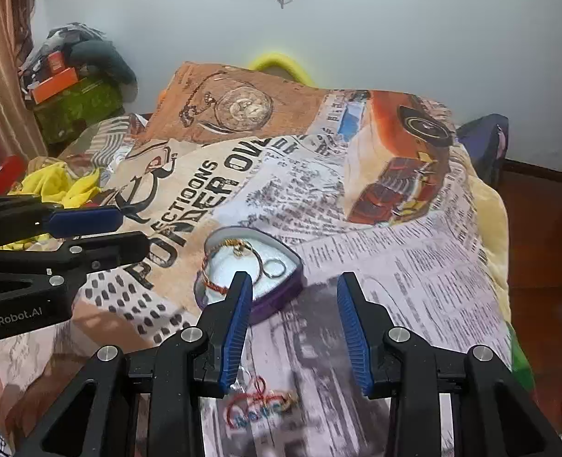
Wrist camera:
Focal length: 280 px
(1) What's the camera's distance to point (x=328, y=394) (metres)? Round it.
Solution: 0.19 m
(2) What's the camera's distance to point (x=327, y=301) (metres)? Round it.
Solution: 0.25 m
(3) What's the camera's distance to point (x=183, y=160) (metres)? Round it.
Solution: 0.40 m
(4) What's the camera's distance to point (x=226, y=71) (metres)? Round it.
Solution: 0.65 m
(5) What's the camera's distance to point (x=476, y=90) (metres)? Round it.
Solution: 1.08 m
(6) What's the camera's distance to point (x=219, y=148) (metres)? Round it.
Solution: 0.42 m
